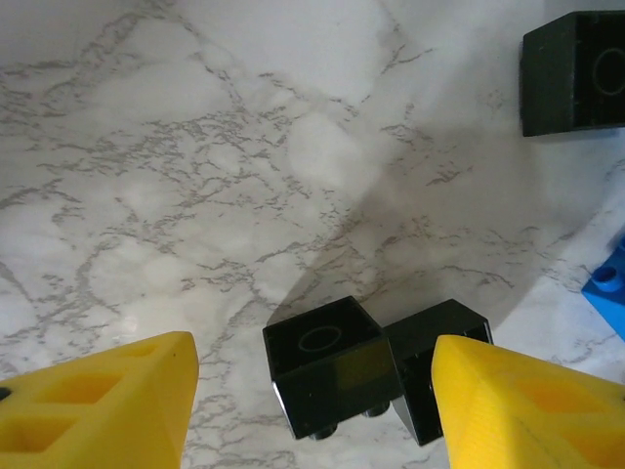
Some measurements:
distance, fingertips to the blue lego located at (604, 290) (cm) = 11
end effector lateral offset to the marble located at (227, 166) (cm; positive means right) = -3
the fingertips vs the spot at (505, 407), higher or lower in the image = higher
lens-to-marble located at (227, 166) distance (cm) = 11
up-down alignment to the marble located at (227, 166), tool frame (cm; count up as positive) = 3
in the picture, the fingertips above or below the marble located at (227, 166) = below
